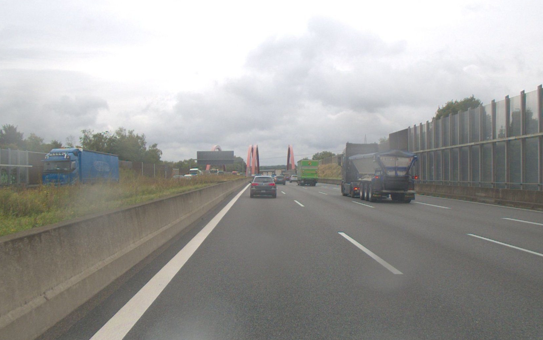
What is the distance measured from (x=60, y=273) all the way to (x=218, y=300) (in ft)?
6.03

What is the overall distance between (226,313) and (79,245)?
2.03 metres

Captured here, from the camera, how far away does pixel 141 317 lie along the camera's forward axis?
5731mm

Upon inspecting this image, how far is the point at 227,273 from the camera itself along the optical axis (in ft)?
27.0

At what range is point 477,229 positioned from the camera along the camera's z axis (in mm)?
15524

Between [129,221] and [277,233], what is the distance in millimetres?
5350

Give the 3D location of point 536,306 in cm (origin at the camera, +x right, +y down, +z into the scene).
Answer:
(316, 154, 636)

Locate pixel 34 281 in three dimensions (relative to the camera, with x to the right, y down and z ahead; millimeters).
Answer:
(-2264, 1013, 5107)

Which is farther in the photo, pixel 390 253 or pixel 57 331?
pixel 390 253

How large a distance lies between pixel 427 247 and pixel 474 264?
213 centimetres

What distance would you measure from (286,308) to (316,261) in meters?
3.29

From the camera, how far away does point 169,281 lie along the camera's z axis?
769 cm

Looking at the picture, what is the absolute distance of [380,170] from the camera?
29.2 m

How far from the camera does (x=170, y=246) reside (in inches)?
445

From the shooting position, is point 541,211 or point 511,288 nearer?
point 511,288

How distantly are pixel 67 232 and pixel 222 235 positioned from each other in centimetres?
739

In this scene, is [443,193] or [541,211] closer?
[541,211]

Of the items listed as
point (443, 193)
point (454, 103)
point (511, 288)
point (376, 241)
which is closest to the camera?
point (511, 288)

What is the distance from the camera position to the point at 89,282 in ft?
21.4

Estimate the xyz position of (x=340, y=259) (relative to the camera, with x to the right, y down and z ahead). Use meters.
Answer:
(1.27, 1.57, 9.85)

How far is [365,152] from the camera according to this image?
3708 centimetres

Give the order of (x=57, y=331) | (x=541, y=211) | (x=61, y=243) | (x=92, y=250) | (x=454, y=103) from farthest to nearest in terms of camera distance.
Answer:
1. (x=454, y=103)
2. (x=541, y=211)
3. (x=92, y=250)
4. (x=61, y=243)
5. (x=57, y=331)

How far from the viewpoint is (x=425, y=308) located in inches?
245
